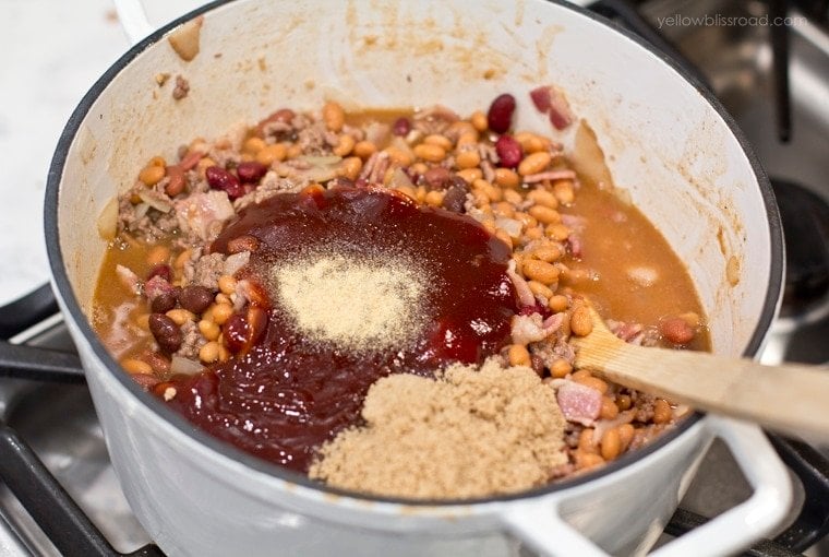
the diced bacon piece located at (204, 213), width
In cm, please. Around 2.0 centimeters, I'd say.
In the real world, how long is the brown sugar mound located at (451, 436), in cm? My estimate is 8.5 centimeters.
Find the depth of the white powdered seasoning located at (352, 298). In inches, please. It's about 21.2 inches away.
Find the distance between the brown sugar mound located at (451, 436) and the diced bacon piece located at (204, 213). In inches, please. Straight line: 7.1 inches.
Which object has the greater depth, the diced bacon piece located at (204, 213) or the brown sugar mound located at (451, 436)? The diced bacon piece, by depth.
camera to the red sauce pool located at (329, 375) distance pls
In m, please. Around 0.514 meters.
